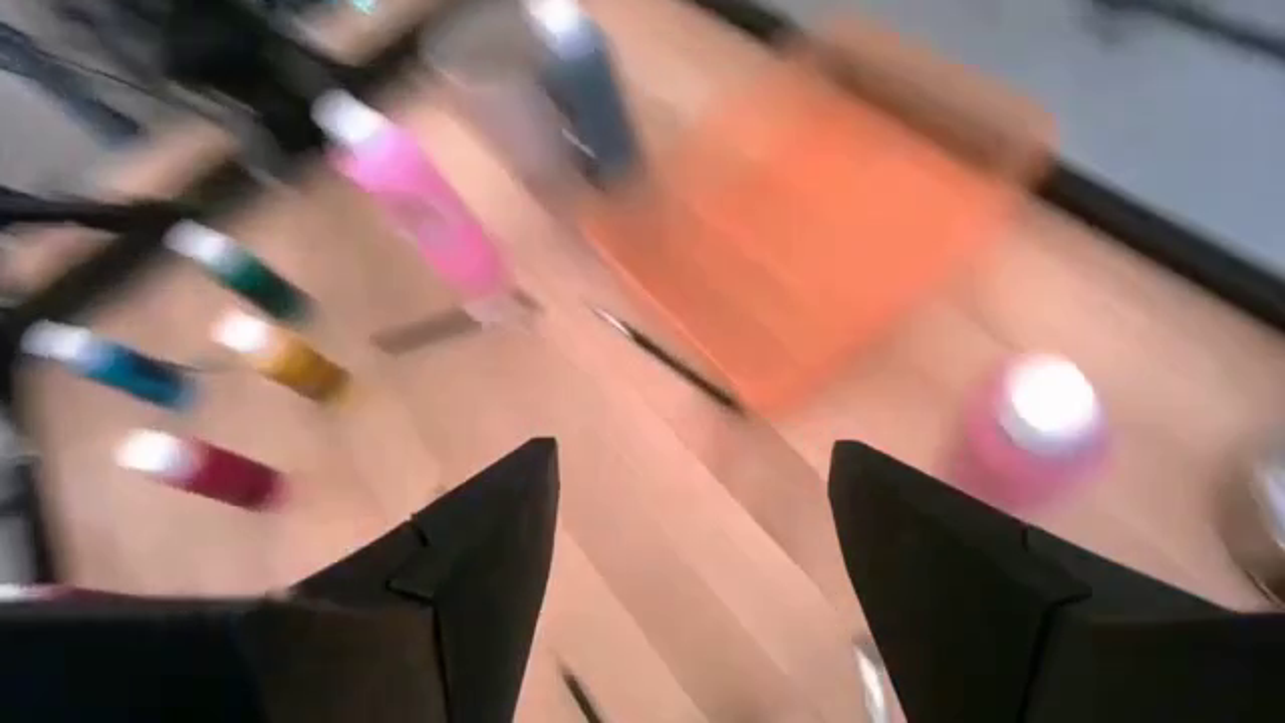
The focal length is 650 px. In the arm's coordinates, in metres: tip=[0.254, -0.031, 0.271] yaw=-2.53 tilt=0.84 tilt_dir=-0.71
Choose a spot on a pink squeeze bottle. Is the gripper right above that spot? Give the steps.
Pink squeeze bottle: at (386, 163)
Going straight down, the gripper lands at: (793, 609)
Offset right in the image: about -0.221 m
Offset up in the image: about 0.256 m
Image right, in the arm's axes = (cos(yaw), sin(yaw)) = (cos(-2.53), sin(-2.53)) = (-0.819, -0.574)
Image up, in the arm's axes = (-sin(yaw), cos(yaw)) = (0.574, -0.819)
Move = offset right * image right + offset up * image up = -0.221 * (-0.819, -0.574) + 0.256 * (0.574, -0.819) = (0.328, -0.083) m
New position = tip + move = (0.254, -0.031) + (0.328, -0.083) = (0.582, -0.114) m
Length of the move = sqrt(0.328^2 + (-0.083)^2) = 0.338 m
Lined up (within 0.02 m)? 0.338 >= 0.02, so no
